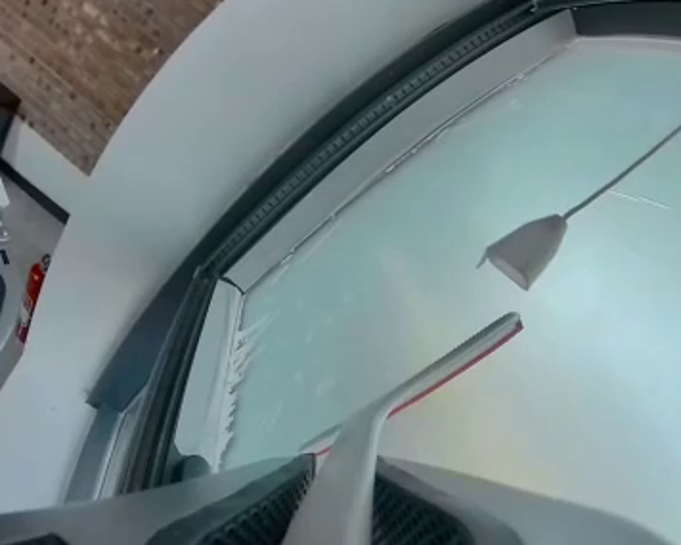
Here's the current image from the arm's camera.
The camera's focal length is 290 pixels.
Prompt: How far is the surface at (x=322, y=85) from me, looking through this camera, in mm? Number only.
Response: 444

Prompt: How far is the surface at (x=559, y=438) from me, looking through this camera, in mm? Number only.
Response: 101

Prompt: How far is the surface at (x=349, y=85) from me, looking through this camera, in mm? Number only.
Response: 448

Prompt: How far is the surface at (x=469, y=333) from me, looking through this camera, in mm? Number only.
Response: 173

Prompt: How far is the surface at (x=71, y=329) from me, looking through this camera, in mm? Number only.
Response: 600

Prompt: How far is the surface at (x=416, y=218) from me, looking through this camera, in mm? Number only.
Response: 304

